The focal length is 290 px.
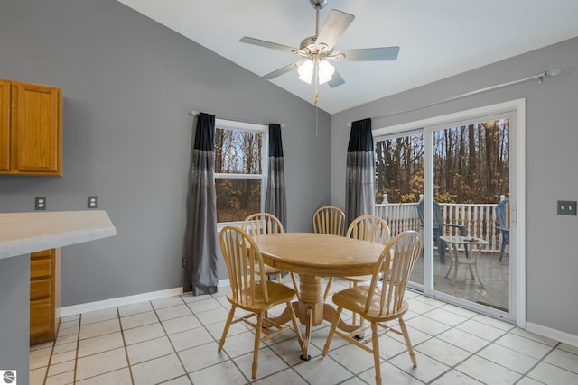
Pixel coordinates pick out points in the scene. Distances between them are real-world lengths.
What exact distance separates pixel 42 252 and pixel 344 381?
2467mm

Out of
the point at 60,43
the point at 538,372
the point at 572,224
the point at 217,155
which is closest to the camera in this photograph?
the point at 538,372

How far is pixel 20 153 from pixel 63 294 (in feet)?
4.53

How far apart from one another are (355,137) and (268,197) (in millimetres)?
1457

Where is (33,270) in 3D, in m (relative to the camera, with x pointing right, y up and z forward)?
(-1.99, -0.61, 2.28)

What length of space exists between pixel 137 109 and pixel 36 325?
216cm

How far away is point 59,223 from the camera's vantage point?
0.91 metres

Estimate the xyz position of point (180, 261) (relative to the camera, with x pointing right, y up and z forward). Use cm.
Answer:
(-128, -81, 344)

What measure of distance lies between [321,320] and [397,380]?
0.73m

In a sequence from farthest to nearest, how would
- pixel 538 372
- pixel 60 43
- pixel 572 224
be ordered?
pixel 60 43, pixel 572 224, pixel 538 372

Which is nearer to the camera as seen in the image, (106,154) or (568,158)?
(568,158)

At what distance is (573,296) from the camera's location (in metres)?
2.32

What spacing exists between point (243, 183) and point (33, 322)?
8.10 feet

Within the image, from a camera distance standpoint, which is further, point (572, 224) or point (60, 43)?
point (60, 43)

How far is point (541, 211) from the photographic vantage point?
2.50 metres

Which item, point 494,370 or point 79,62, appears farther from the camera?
point 79,62

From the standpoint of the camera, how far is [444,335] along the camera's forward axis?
8.14ft

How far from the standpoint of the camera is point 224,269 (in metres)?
3.73

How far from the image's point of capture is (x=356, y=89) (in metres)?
3.80

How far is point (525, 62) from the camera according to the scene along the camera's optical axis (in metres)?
2.56

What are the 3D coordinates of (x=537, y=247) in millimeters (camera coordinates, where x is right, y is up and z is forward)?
(2151, -476, 2525)

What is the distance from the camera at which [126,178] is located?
3121 millimetres

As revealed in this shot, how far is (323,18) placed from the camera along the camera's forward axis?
8.71ft
